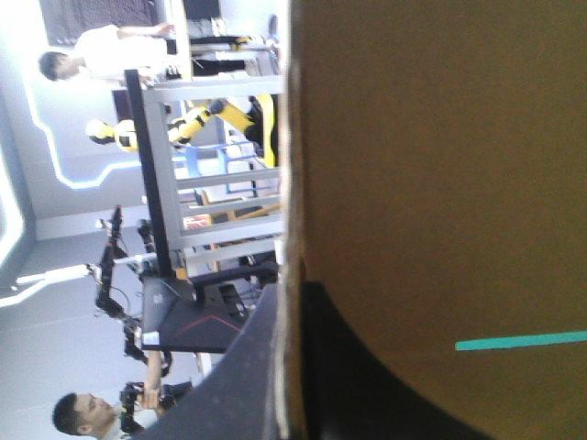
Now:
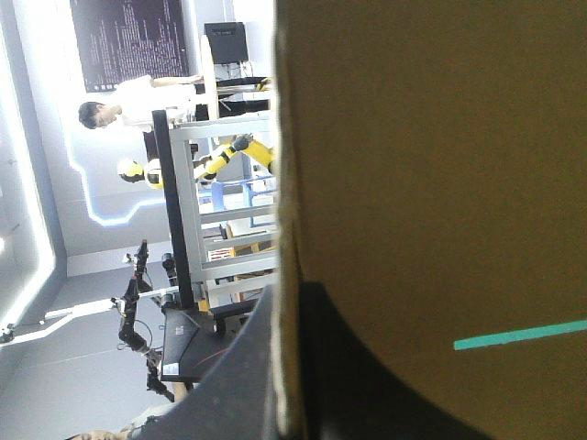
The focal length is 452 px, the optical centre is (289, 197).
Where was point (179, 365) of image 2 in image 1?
[159, 334]
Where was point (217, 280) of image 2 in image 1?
[195, 247]
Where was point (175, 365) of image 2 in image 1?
[155, 334]
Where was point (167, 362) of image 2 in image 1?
[147, 331]
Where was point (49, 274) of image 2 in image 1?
[17, 238]
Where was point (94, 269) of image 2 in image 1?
[65, 232]
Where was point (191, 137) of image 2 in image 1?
[164, 99]
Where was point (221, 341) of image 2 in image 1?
[201, 310]
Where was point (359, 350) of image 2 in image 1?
on the gripper
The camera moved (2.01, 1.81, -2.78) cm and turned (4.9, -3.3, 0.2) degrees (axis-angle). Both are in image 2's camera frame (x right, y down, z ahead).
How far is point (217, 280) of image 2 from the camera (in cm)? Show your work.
In image 1: (195, 247)
Lens distortion: small
With the camera's turn undone = (195, 247) rotated by (-4.9, 3.3, -0.2) degrees = (221, 286)
Shift in y = 286 - 280 = 6 px, too small to triangulate
Depth by eye ≈ 192.9 cm
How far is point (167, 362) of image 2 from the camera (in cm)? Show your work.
In image 1: (147, 331)
Lens distortion: small
With the camera's turn undone = (147, 331) rotated by (-4.9, 3.3, -0.2) degrees = (172, 372)
Shift in y = 372 - 362 = 10 px
Pixels from centre = 372 - 197 = 175 px
Depth = (focal length * move down - pixels from centre * move ahead) / shift = (452 * 1.81 - 175 * (-2.78)) / 10 = (818.12 - (-486.5)) / 10 = 1304.62 / 10 = 130.5 cm
